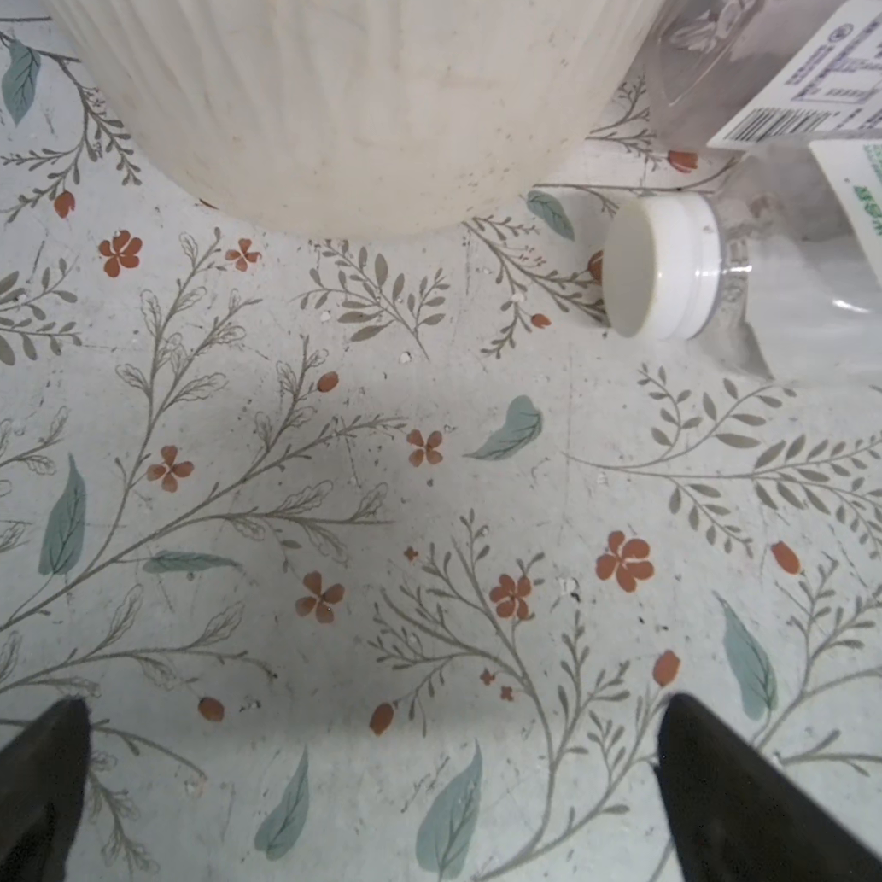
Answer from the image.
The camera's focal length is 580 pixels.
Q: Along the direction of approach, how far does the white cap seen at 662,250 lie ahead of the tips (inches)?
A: 3.9 in
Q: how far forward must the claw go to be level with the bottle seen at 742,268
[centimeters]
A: 9.9 cm
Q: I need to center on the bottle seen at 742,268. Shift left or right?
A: right
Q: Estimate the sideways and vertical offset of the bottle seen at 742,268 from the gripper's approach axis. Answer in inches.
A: 4.2 in right, 1.8 in up
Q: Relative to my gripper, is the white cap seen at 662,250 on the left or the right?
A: right
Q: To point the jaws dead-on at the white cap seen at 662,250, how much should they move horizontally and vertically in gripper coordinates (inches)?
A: 3.3 in right, 2.0 in up
